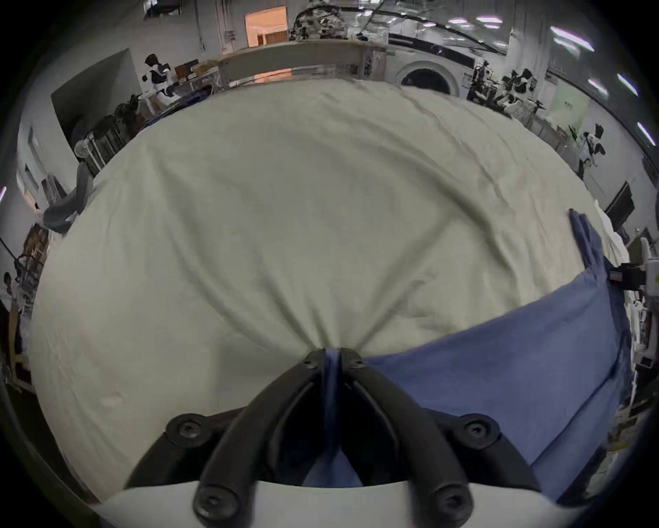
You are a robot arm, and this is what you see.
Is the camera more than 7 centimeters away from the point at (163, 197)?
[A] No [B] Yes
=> [B]
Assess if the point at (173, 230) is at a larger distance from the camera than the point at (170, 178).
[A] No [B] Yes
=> [A]
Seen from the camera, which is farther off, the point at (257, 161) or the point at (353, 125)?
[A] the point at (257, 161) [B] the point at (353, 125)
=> [B]
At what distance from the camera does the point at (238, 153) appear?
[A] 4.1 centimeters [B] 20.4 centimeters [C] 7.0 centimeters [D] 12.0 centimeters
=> [B]
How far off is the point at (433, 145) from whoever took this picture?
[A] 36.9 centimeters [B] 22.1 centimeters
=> [B]
